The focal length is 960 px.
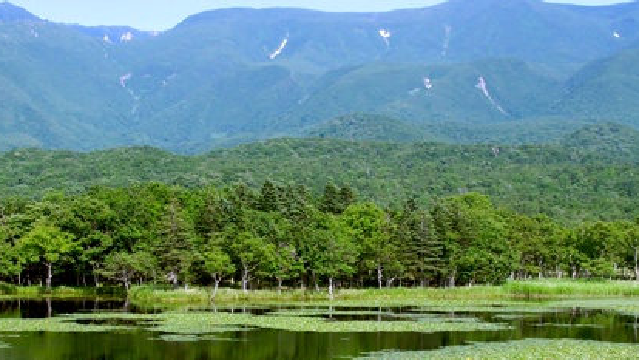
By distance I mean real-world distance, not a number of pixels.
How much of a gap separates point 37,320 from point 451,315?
3367cm

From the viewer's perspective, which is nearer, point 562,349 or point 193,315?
point 562,349

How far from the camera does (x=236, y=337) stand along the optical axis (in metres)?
60.4

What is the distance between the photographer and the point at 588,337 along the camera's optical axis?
6356 centimetres

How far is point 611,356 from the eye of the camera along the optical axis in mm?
52888

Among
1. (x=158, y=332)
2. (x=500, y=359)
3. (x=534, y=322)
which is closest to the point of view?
(x=500, y=359)

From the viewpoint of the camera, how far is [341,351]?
179ft

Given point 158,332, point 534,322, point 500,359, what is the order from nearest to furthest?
1. point 500,359
2. point 158,332
3. point 534,322

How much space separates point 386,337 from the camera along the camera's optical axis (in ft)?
204

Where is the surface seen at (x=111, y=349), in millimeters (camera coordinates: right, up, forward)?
(-11856, -9710, 54025)

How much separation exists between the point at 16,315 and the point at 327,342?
100 feet

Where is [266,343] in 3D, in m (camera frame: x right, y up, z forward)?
(-3.20, -9.83, 57.40)

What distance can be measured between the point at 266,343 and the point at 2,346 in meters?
15.5

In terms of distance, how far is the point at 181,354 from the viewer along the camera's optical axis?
52602 millimetres

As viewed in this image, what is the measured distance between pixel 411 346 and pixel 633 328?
2281cm

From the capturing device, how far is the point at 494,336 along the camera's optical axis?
6306 centimetres

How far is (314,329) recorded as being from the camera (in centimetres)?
6577

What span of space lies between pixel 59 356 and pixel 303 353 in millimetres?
13471

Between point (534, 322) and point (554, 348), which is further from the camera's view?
point (534, 322)

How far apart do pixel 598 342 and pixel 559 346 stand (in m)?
5.14

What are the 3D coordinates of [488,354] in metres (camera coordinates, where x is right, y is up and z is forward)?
(9.07, -9.40, 52.32)

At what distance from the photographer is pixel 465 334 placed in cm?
6445

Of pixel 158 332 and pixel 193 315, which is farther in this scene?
pixel 193 315
